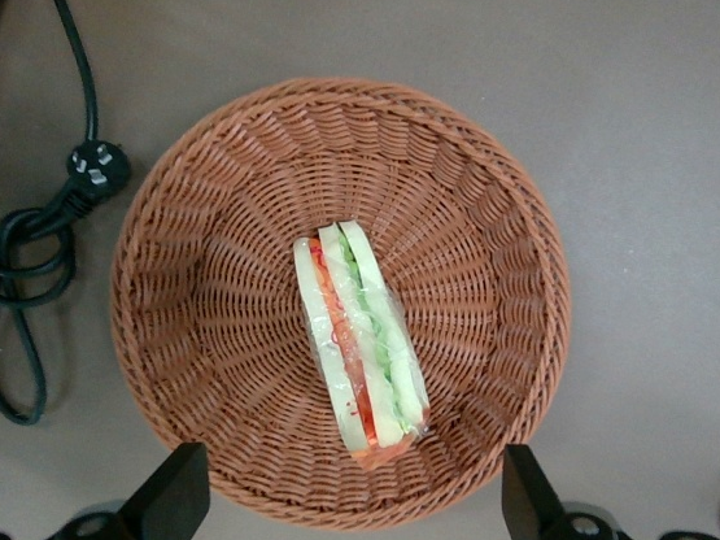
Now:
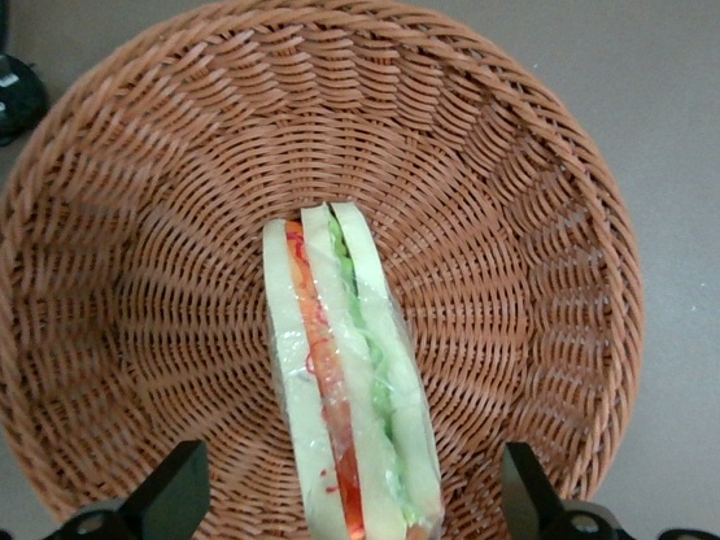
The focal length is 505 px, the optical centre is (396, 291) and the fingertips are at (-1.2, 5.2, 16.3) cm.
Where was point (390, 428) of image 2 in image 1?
[389, 373]
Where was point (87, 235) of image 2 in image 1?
[172, 262]
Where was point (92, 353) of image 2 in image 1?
[183, 344]
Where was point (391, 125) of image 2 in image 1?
[377, 158]
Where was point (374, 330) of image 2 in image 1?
[374, 311]
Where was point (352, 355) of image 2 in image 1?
[361, 329]
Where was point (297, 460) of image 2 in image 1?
[331, 398]
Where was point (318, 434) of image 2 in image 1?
[343, 380]
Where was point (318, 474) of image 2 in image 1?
[345, 405]
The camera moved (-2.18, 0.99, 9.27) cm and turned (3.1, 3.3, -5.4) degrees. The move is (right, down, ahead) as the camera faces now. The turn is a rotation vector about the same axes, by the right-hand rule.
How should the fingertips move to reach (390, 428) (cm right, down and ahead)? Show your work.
Same point in image 1: (389, 373)
Lens distortion: small
Corrected for the turn = (389, 373) rotated by (-3.1, -3.3, 5.4) degrees = (351, 399)
Disparity in x = 351 - 390 = -39 px
Pixels from centre = 351 - 396 = -45 px
Depth = (focal length · move right - pixels from centre · move ahead) / disparity = (505 · (-2.18) - (-45) · 9.27) / (-39) = (-1100.9 - (-417.15)) / (-39) = -683.75 / (-39) = 17.5 cm
Right of the camera = (x - centre x) · depth / focal length = (390 - 396) · 17.5 / 505 = -0.2 cm
Down from the camera = (y - centre y) · depth / focal length = (428 - 291) · 17.5 / 505 = 4.7 cm
Offset = (right, down, depth) - fingertips = (-0.2, 4.7, 17.5) - (-1.2, 5.2, 16.3) = (1.0, -0.5, 1.2) cm
If I closed now, would that point be between the fingertips? maybe
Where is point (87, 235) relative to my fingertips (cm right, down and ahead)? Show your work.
Same point in image 1: (172, 262)
Lens distortion: small
Corrected for the turn = (172, 262) rotated by (-3.1, -3.3, 5.4) degrees = (140, 266)
Disparity in x = 140 - 87 = 53 px
Pixels from centre = 140 - 396 = -256 px
Depth = (focal length · move right - pixels from centre · move ahead) / disparity = (505 · (-2.18) - (-256) · 9.27) / 53 = (-1100.9 - (-2373.12)) / 53 = 1272.22 / 53 = 24.0 cm
Right of the camera = (x - centre x) · depth / focal length = (87 - 396) · 24.0 / 505 = -14.7 cm
Down from the camera = (y - centre y) · depth / focal length = (235 - 291) · 24.0 / 505 = -2.7 cm
Offset = (right, down, depth) - fingertips = (-14.7, -2.7, 24.0) - (-1.2, 5.2, 16.3) = (-13.5, -7.9, 7.7) cm
If I closed now, would that point be between the fingertips? no
